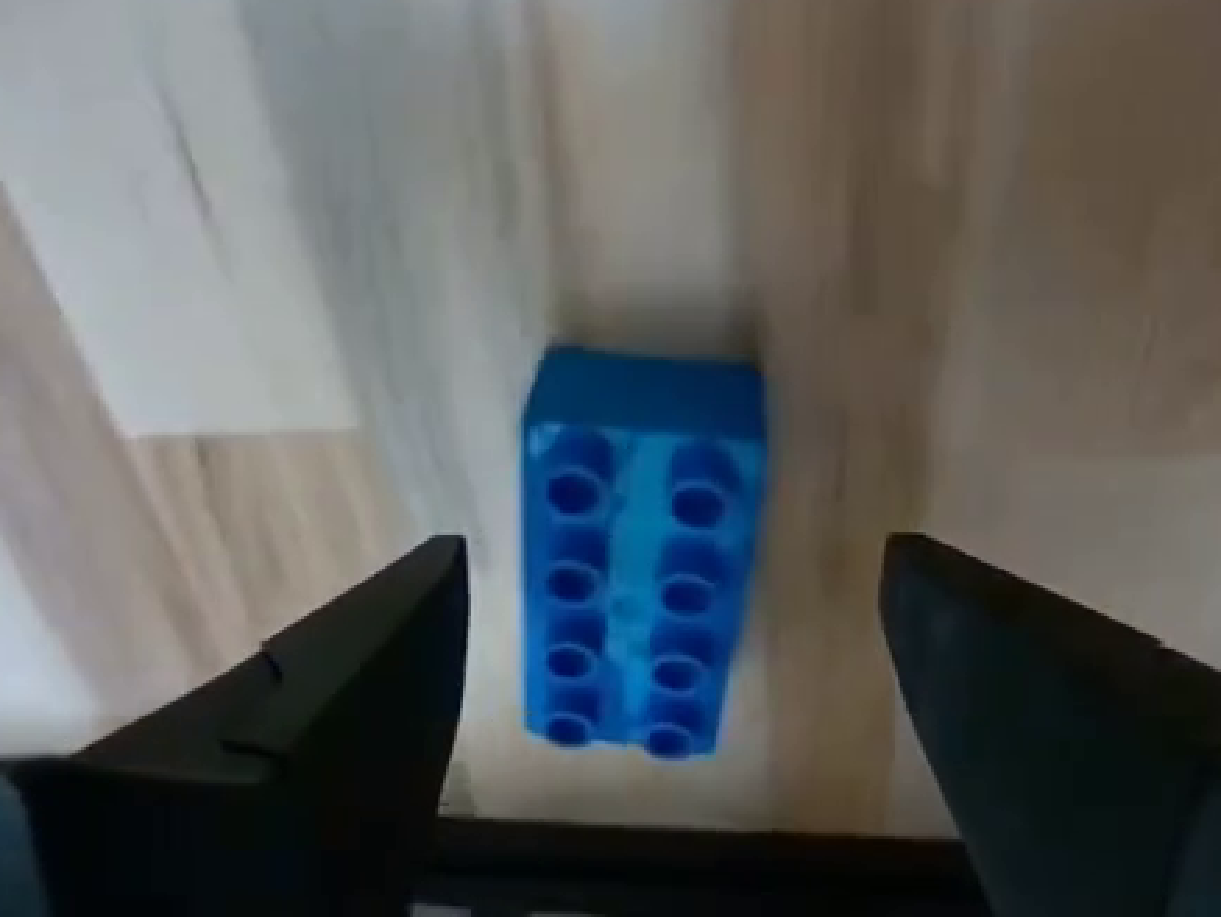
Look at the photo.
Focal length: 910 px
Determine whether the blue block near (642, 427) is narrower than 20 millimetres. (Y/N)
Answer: N
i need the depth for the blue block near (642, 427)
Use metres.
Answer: The z-distance from the camera to the blue block near (642, 427) is 0.115 metres.
